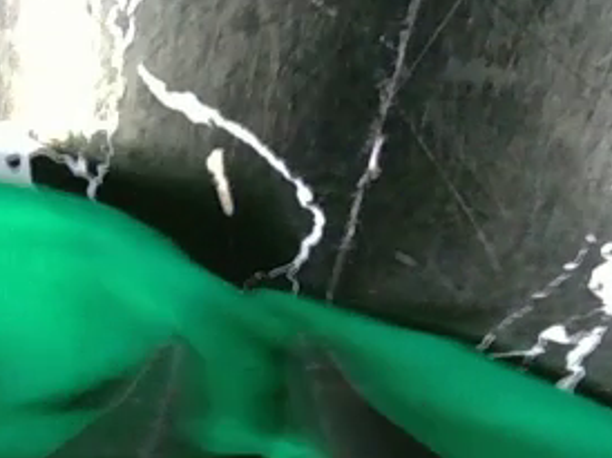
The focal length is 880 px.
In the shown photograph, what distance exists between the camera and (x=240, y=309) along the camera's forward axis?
0.464 ft

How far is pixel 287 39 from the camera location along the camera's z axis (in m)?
0.126

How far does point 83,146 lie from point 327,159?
0.039 metres

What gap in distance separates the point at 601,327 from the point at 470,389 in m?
0.024

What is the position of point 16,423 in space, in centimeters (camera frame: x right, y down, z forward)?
(-4.7, 3.1, 13.8)

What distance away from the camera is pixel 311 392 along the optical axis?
0.114 m

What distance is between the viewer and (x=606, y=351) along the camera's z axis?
0.488 feet

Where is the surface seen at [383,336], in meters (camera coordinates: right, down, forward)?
(0.013, 0.018, 0.147)

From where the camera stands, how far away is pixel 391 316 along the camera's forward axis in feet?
0.489

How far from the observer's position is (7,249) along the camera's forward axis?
13.4cm

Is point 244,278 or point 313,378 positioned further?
point 244,278

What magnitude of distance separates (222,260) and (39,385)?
3.6 centimetres

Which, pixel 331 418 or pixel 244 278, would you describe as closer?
pixel 331 418

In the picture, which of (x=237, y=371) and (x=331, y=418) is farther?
(x=237, y=371)

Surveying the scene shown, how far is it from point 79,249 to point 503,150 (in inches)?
2.61

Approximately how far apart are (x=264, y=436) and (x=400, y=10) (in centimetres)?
6.9

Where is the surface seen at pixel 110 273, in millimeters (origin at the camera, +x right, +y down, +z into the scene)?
(-31, 7, 136)

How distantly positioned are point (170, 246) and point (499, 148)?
5.4 centimetres

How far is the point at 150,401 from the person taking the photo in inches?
4.24

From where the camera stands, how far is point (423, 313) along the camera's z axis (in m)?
0.148

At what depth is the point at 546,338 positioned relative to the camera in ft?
0.487
